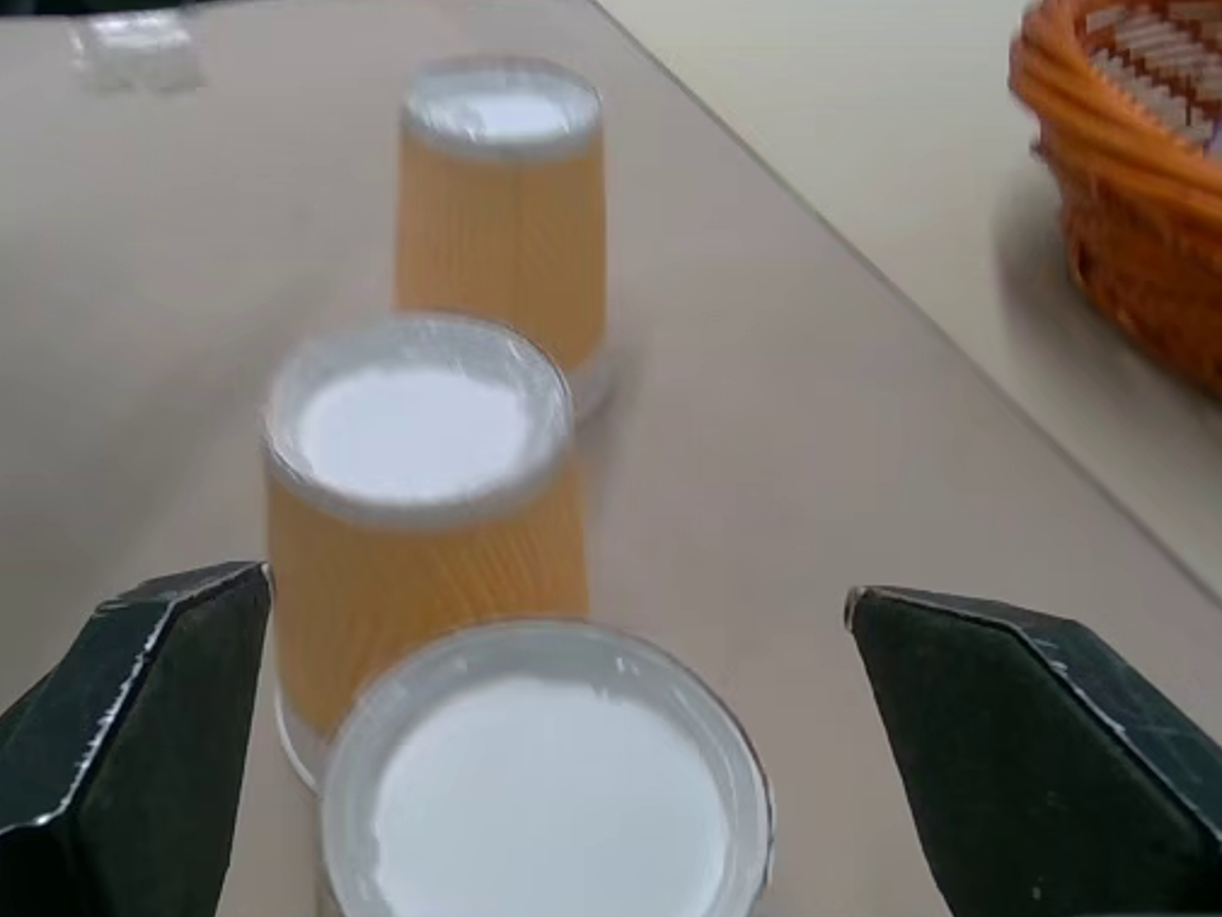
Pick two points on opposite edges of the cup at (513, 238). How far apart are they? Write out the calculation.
Real size ≈ 5.5 cm
Edge pixels: (398, 238), (603, 238)
Size in the image = 603 - 398 = 205 px
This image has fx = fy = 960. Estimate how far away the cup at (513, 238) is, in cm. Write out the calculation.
Distance from the camera = focal length * real size / size in the image = 960 * 5.5 / 205 = 25.8 cm
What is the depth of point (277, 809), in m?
0.20
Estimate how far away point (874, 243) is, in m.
0.38
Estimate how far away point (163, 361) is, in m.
0.31
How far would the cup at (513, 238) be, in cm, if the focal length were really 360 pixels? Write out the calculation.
Distance from the camera = focal length * real size / size in the image = 360 * 5.5 / 205 = 9.7 cm
